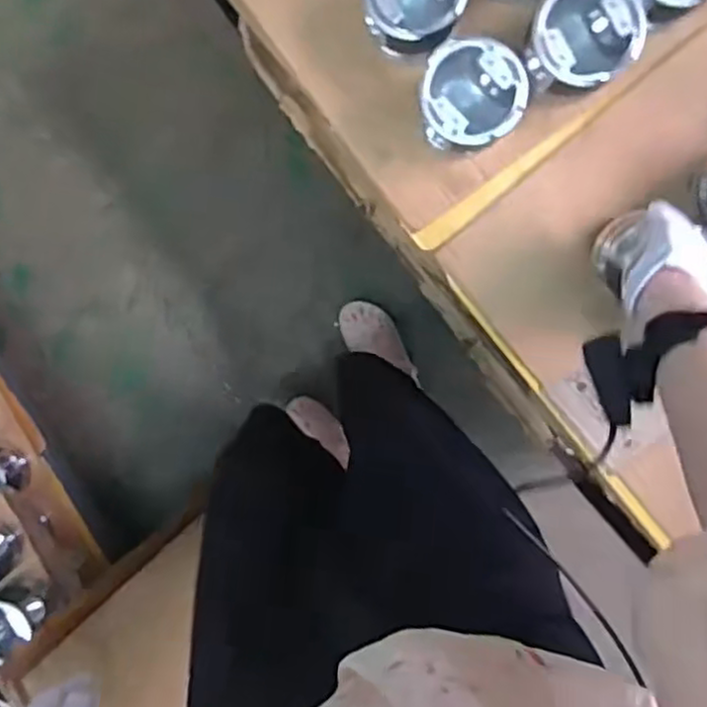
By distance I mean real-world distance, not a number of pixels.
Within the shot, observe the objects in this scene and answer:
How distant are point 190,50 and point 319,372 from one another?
649 mm

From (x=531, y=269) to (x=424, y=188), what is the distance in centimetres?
14.8

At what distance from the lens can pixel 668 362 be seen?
1.713 ft

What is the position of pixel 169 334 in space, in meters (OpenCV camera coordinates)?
(-0.370, -0.039, 1.390)

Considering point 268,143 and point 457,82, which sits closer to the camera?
point 457,82

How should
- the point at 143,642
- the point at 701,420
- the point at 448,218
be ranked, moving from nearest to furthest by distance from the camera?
the point at 701,420
the point at 448,218
the point at 143,642

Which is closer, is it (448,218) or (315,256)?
(448,218)

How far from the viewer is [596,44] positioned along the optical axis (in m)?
0.71

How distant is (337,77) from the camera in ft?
2.54

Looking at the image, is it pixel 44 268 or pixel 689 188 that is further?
pixel 44 268

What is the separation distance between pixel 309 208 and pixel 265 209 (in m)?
0.09

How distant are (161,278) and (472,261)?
76.8 cm

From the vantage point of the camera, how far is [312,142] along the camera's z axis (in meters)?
1.13

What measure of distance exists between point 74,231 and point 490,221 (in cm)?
92.0

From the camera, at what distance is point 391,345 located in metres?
1.35

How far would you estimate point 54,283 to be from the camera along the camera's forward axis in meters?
1.37

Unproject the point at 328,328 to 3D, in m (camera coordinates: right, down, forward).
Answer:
(-0.051, -0.050, 1.384)

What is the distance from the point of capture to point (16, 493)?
1.15 metres

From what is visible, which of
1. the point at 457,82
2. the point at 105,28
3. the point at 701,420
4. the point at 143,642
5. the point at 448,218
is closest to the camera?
the point at 701,420

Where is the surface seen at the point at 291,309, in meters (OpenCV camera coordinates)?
(-0.125, -0.089, 1.385)

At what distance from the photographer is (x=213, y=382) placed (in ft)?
4.64

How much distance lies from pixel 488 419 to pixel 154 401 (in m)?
0.67

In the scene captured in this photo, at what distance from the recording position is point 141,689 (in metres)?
0.97
